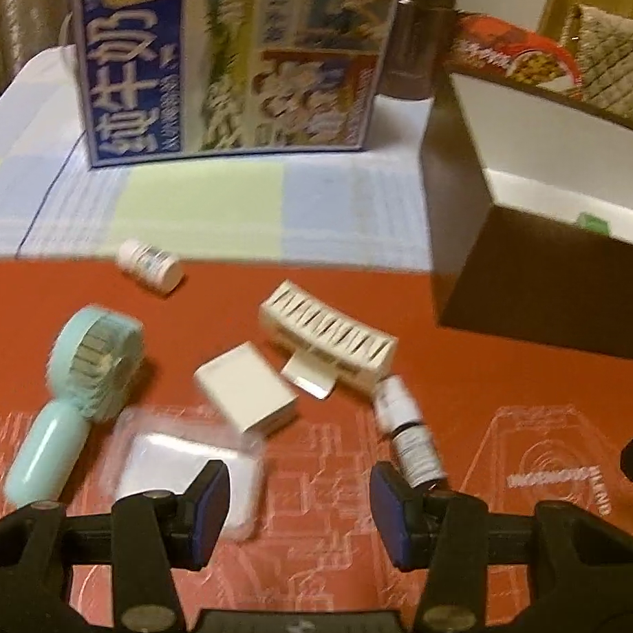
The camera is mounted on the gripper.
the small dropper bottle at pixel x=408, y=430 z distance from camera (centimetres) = 30
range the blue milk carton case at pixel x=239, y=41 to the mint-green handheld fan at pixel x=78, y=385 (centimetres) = 31
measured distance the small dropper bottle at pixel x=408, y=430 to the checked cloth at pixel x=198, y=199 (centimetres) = 27
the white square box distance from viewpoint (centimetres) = 30
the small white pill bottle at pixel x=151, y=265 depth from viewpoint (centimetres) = 35
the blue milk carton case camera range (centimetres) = 37
